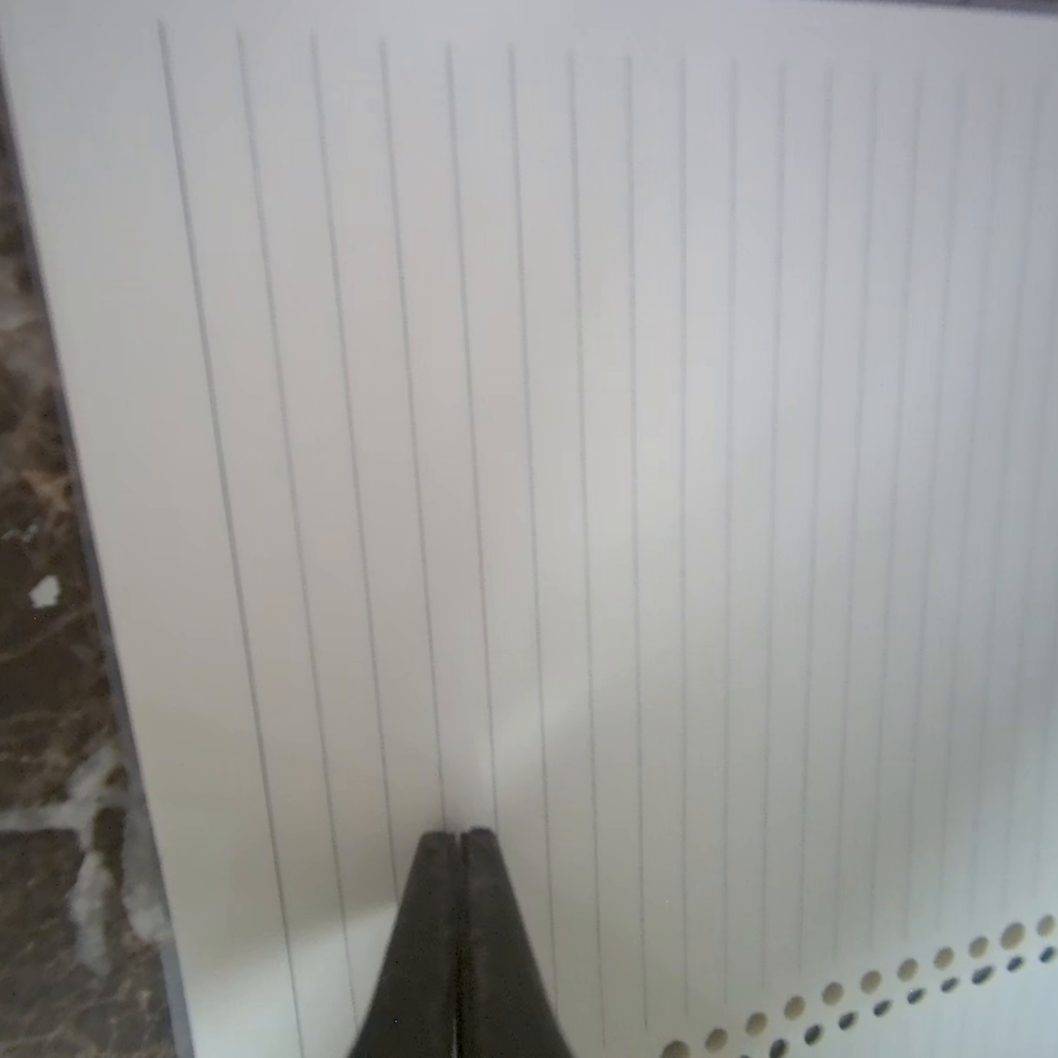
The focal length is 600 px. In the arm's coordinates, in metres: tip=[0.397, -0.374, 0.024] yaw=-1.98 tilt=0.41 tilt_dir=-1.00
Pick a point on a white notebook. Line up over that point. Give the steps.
White notebook: at (686, 383)
Where the gripper would land: (447, 841)
Gap right in the image: about 0.037 m
Gap up in the image: about 0.071 m
Image right, in the arm's axes = (cos(yaw), sin(yaw)) = (cos(-1.98), sin(-1.98)) = (-0.398, -0.917)
Image up, in the arm's axes = (-sin(yaw), cos(yaw)) = (0.917, -0.398)
Move = gap right * image right + gap up * image up = 0.037 * (-0.398, -0.917) + 0.071 * (0.917, -0.398) = (0.050, -0.062) m
Target = tip + move = (0.397, -0.374) + (0.050, -0.062) = (0.447, -0.436) m
Length of the move = sqrt(0.050^2 + (-0.062)^2) = 0.080 m
Lined up before the move (within 0.02 m)? 0.080 >= 0.02, so no
